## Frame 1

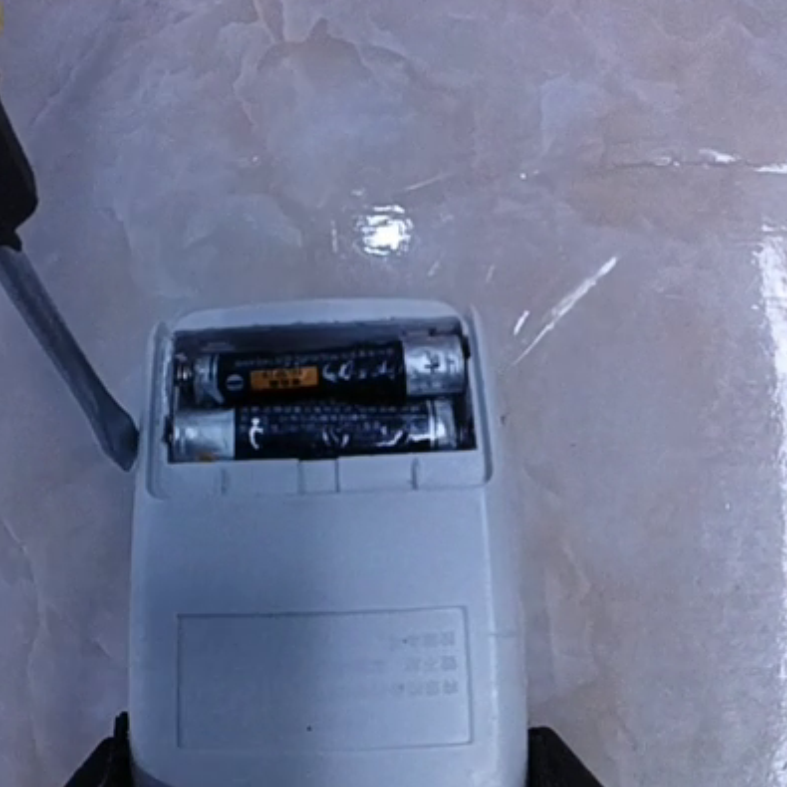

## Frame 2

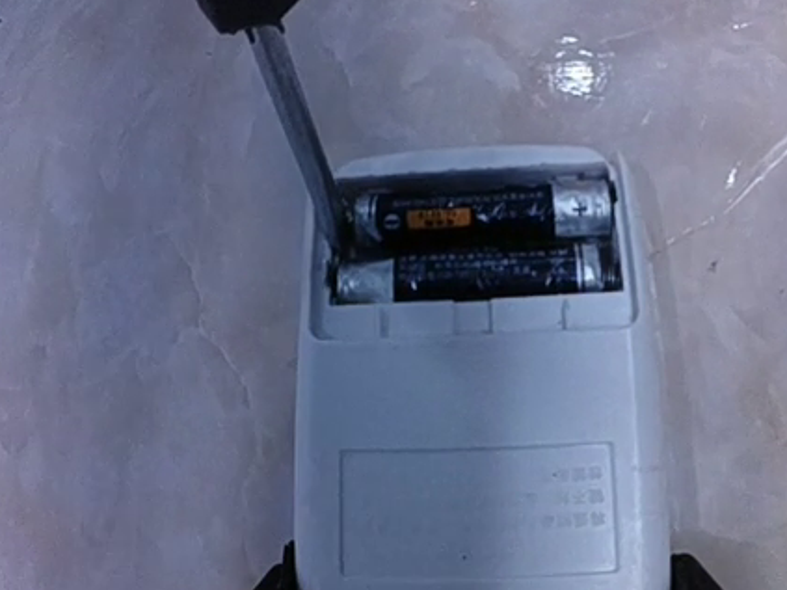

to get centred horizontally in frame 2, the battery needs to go left.
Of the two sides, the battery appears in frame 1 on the left.
